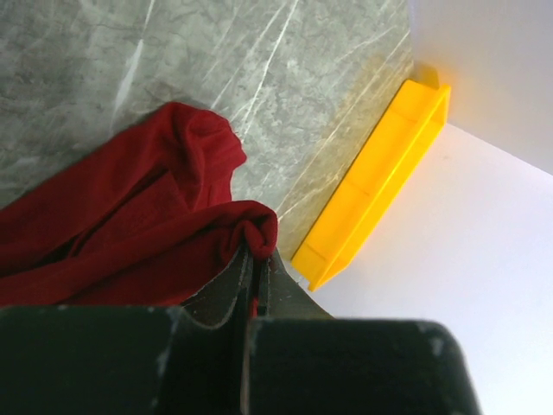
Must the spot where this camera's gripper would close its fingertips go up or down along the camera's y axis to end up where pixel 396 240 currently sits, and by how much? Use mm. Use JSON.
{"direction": "down", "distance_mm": 50}

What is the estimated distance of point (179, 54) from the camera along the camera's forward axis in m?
0.164

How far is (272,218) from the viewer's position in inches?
5.76

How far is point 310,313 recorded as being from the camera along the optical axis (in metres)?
0.076

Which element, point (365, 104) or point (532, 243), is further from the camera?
point (532, 243)

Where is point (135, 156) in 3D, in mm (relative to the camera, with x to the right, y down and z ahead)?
(-69, -26, 166)

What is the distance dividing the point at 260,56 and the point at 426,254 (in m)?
0.628

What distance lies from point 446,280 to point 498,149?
28.1 centimetres

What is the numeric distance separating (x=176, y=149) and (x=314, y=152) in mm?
222

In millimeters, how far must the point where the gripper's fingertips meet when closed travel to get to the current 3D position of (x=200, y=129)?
80

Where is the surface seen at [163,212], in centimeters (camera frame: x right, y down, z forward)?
(-6.5, 0.1, 19.7)

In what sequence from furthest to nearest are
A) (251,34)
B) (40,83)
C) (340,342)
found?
(251,34) > (40,83) > (340,342)

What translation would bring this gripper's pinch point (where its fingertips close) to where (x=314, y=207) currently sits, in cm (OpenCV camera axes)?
(6.6, -2.0, 36.4)

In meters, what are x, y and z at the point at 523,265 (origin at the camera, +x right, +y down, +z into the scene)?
(0.475, 0.108, 0.641)

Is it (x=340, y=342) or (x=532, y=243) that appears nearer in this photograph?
(x=340, y=342)

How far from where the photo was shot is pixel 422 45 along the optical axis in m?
0.426

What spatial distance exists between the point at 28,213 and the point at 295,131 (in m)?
0.221

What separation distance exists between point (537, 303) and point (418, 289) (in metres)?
0.209

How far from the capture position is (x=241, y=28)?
18.6cm

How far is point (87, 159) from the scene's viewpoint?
15.4 cm

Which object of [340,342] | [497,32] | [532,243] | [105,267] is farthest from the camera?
[532,243]

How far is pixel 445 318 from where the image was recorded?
697 mm

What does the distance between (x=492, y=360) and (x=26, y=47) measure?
0.832 m

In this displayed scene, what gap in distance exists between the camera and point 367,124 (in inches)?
18.78

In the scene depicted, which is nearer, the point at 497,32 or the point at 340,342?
the point at 340,342

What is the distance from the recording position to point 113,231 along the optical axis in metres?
0.178

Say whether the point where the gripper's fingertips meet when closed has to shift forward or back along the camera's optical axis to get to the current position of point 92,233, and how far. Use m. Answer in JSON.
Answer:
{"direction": "forward", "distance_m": 0.025}
